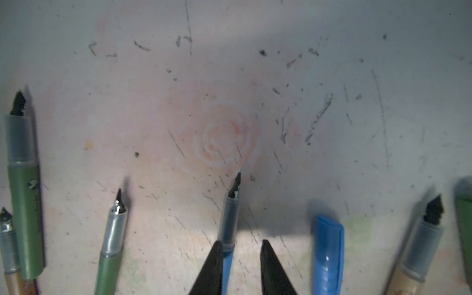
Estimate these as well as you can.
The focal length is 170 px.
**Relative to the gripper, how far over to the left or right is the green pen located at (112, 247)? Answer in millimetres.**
83 mm to the left

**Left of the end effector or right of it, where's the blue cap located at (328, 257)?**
right

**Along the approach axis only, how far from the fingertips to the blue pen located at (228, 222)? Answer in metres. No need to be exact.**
~0.01 m

